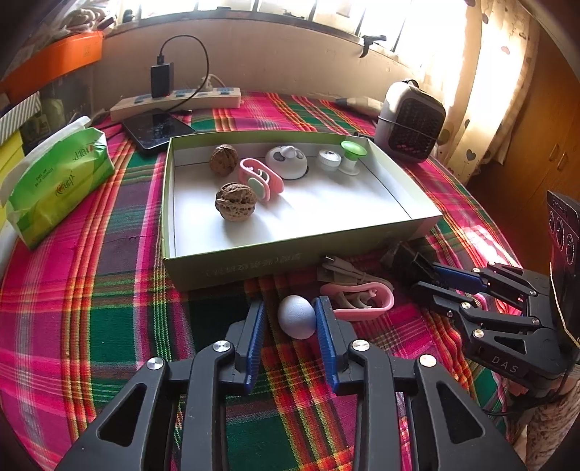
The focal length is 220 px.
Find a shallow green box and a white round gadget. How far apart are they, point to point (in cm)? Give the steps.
Shallow green box: at (286, 259), depth ~ 13.7 cm
White round gadget: at (286, 162), depth ~ 20.8 cm
Offset in the image plane ~ 9.1 cm
Depth offset = 20.8 - 13.7 = 7.1 cm
Straight-line distance = sqrt(offset in the image plane**2 + depth offset**2) = sqrt(9.1**2 + 7.1**2) = 11.5 cm
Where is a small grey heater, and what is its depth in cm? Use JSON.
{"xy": [409, 121], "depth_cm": 27.1}
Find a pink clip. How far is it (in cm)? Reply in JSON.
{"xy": [259, 177], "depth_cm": 18.1}
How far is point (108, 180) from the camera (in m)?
0.171
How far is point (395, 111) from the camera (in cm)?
26.4
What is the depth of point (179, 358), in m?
0.103
